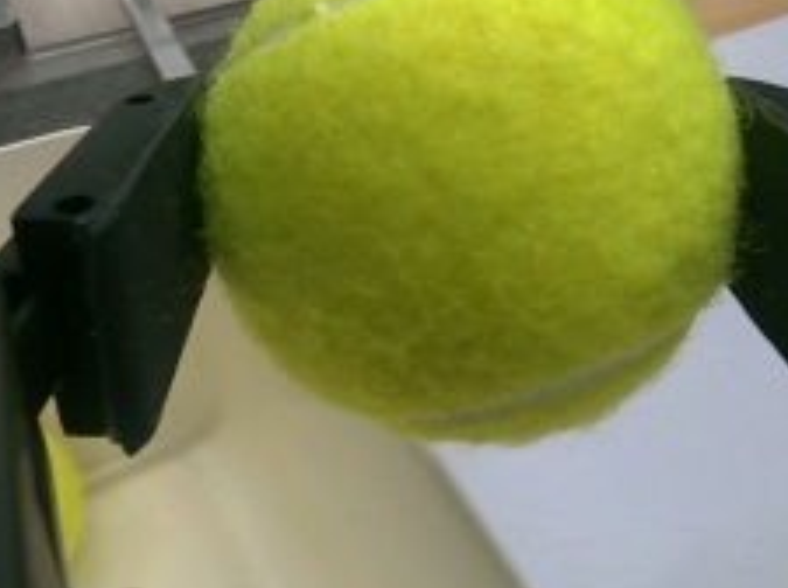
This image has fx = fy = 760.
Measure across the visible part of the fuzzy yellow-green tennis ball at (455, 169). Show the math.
Real size ~ 6.7 cm
Edges: (205, 157), (737, 183)
Size in pixels = sqrt((737 - 205)**2 + (183 - 157)**2) = 533 px
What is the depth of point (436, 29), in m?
0.082
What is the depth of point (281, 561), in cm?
26.7
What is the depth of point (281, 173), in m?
0.089
